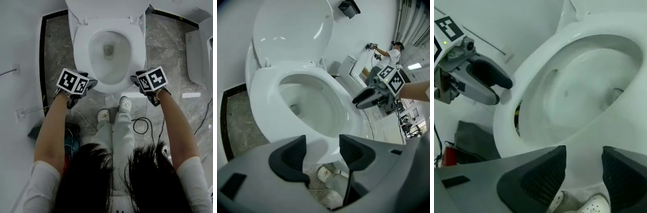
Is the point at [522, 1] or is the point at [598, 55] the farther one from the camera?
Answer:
The point at [522, 1] is the farther one.
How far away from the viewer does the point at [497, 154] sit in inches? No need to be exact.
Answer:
Its depth is about 30 in.
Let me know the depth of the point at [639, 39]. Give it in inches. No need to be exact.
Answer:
It's roughly 6 in from the lens.
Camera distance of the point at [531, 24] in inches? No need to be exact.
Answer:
29 in or so.
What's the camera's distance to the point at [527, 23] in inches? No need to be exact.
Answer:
28 in, roughly.
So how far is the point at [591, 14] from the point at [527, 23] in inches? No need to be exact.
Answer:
Around 23 in.
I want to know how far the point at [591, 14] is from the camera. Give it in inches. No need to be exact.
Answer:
10 in or so.
